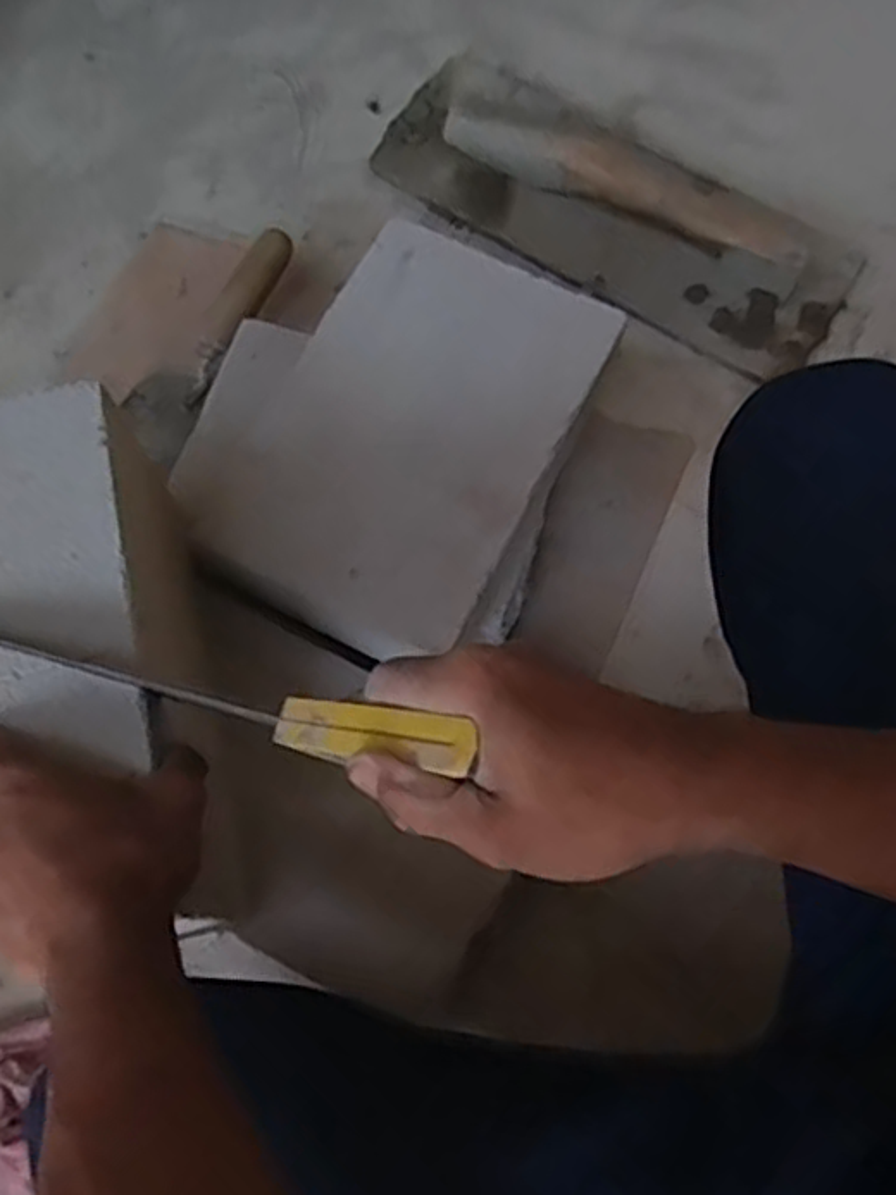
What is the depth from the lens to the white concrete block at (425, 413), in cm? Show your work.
Edge pixels: (470, 246), (306, 621)
Real size across the line of sight ≈ 30.3 cm
Size in the image = √((470 − 306)² + (621 − 246)²) = 409 px
Focal length ≈ 960 px
Depth = focal length × real size ÷ size in the image = 960 × 30.3 ÷ 409 = 71.1 cm
